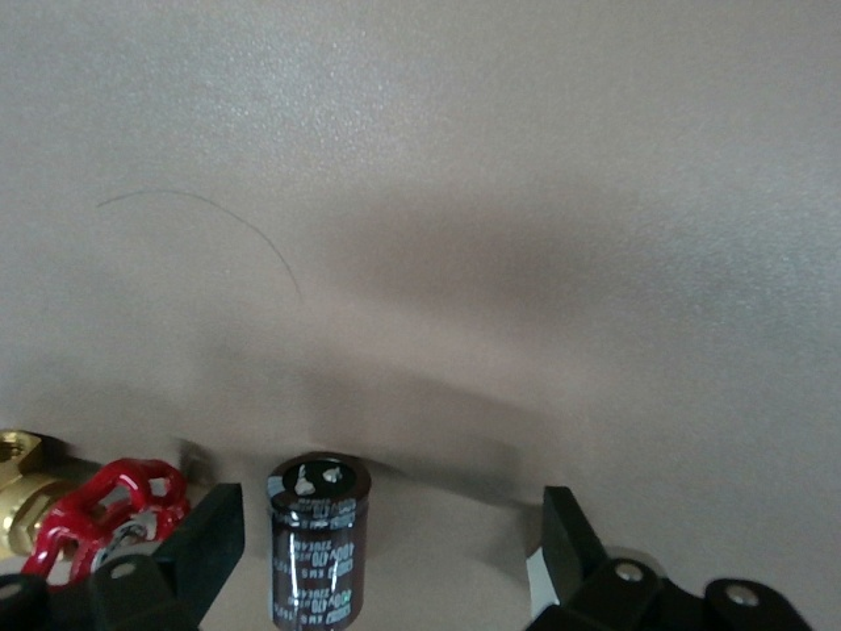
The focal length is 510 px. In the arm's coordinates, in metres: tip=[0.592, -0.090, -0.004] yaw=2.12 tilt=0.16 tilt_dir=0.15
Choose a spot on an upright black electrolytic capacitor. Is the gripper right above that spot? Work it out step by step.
Upright black electrolytic capacitor: at (318, 546)
Going straight down, the gripper lands at: (393, 508)
Offset right in the image ≈ -0.017 m
Offset up in the image ≈ 0.007 m (measured parallel to the ground, though from here the point appears below the landing spot)
Image right, in the arm's axes = (cos(yaw), sin(yaw)) = (cos(2.12), sin(2.12)) = (-0.522, 0.853)
Image up, in the arm's axes = (-sin(yaw), cos(yaw)) = (-0.853, -0.522)
Move = offset right * image right + offset up * image up = -0.017 * (-0.522, 0.853) + 0.007 * (-0.853, -0.522) = (0.003, -0.018) m
New position = tip + move = (0.592, -0.090) + (0.003, -0.018) = (0.595, -0.108) m
Distance to move = sqrt(0.003^2 + (-0.018)^2) = 0.018 m
Lined up (within 0.02 m)? 0.018 < 0.02, so yes
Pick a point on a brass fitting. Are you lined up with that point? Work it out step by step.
Brass fitting: at (112, 506)
Going straight down, the gripper lands at: (393, 508)
Offset right in the image ≈ -0.072 m
Offset up in the image ≈ 0.020 m
Image right, in the arm's axes = (cos(yaw), sin(yaw)) = (cos(2.12), sin(2.12)) = (-0.522, 0.853)
Image up, in the arm's axes = (-sin(yaw), cos(yaw)) = (-0.853, -0.522)
Move = offset right * image right + offset up * image up = -0.072 * (-0.522, 0.853) + 0.020 * (-0.853, -0.522) = (0.021, -0.072) m
New position = tip + move = (0.592, -0.090) + (0.021, -0.072) = (0.613, -0.162) m
Distance to move = sqrt(0.021^2 + (-0.072)^2) = 0.075 m
Lined up (within 0.02 m)? 0.075 >= 0.02, so no
